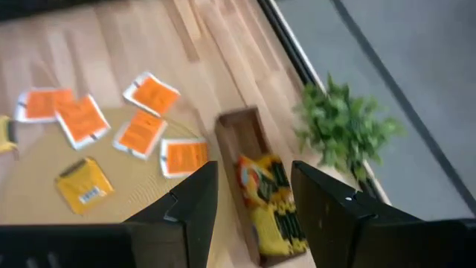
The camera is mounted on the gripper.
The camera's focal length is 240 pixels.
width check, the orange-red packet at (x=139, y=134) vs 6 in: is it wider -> no
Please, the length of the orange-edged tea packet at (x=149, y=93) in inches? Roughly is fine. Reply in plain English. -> Taking its longest dimension, the orange-edged tea packet at (x=149, y=93) measures about 4 in.
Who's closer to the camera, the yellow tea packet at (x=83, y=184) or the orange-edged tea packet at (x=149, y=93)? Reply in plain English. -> Of the yellow tea packet at (x=83, y=184) and the orange-edged tea packet at (x=149, y=93), the shallower in depth is the yellow tea packet.
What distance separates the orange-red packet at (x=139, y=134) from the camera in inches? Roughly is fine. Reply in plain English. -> The z-distance from the camera to the orange-red packet at (x=139, y=134) is 17 in.
